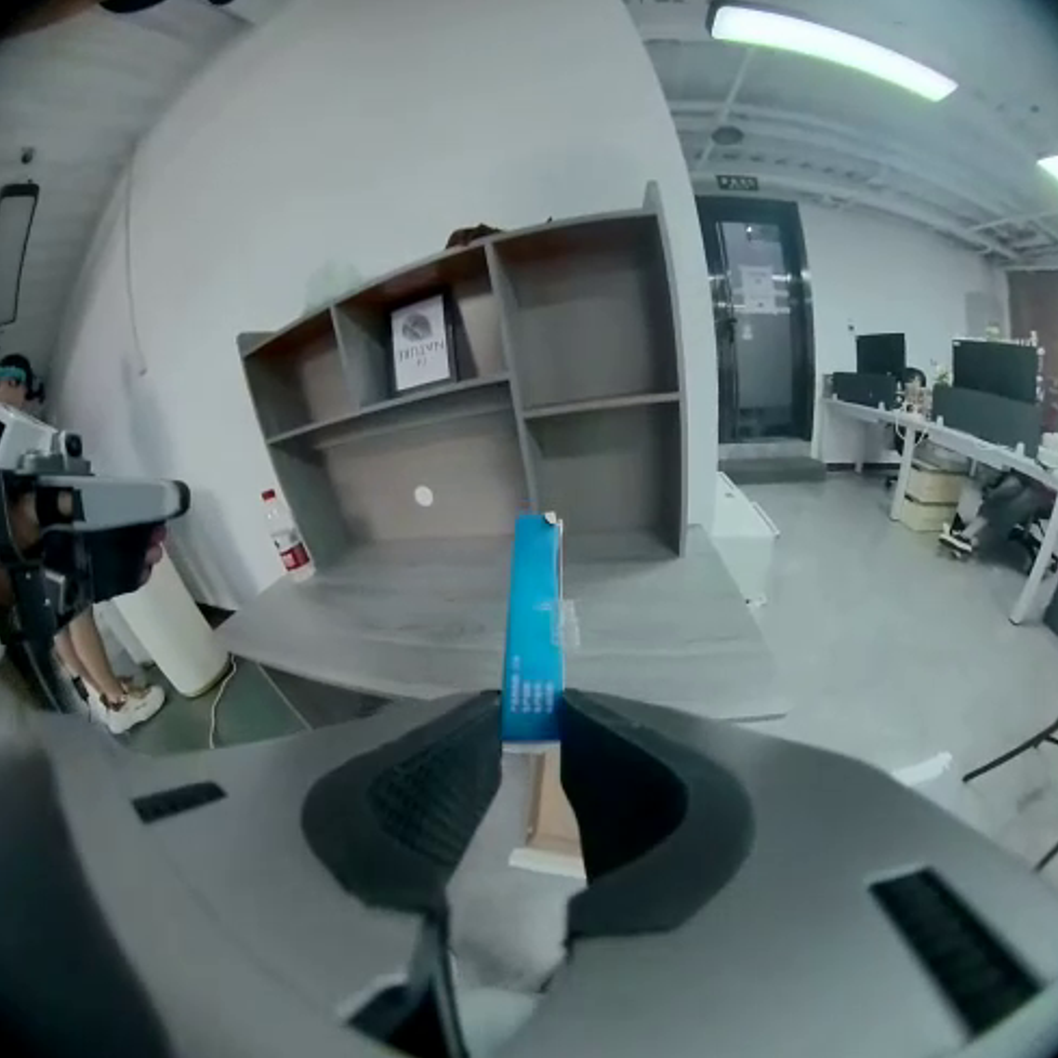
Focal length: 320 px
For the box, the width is 21mm.
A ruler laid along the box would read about 90mm.
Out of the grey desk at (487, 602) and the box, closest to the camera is the box.
